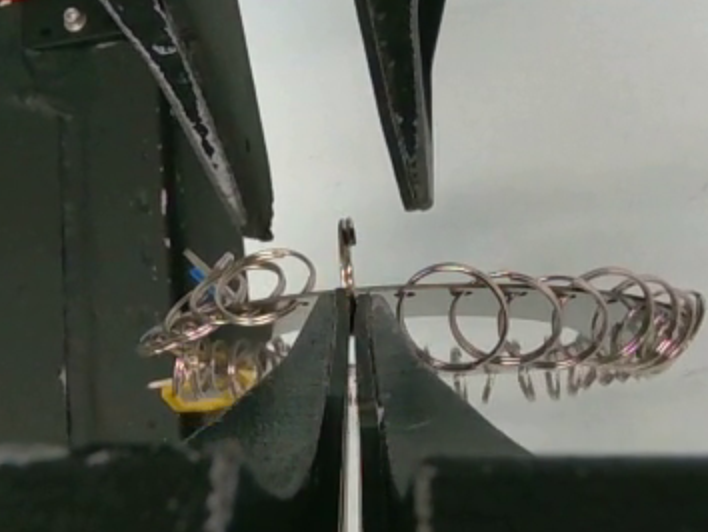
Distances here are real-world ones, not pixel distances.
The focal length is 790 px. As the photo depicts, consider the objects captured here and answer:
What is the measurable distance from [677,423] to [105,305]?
0.31 metres

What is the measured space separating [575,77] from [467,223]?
10.8cm

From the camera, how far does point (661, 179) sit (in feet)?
1.39

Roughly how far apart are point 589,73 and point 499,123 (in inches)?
2.39

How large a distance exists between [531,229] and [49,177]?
10.86 inches

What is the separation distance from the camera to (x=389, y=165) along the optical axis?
0.44 meters

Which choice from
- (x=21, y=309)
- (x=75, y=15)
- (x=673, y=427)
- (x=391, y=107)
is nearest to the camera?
(x=391, y=107)

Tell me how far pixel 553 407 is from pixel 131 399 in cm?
21.9

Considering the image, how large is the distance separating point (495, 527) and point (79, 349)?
0.42 meters

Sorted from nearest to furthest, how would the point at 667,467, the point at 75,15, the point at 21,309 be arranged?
the point at 667,467, the point at 21,309, the point at 75,15

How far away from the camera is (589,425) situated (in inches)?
15.64

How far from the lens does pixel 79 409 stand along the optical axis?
0.42 m

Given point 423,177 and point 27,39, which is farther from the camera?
point 27,39

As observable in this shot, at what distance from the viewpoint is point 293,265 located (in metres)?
0.43

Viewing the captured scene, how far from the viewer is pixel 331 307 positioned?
0.433ft

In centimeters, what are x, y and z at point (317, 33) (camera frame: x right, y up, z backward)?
(-2.2, 14.0, -46.4)

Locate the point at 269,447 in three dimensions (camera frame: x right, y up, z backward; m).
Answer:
(-0.008, -0.018, -0.079)

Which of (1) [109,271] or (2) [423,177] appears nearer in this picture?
(2) [423,177]

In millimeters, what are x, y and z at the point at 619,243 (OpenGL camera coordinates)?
(142, 13, -417)

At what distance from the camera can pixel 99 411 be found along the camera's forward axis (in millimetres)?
417

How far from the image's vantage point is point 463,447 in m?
0.08

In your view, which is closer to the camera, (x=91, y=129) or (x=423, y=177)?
(x=423, y=177)

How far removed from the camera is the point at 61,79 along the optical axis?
0.47 meters
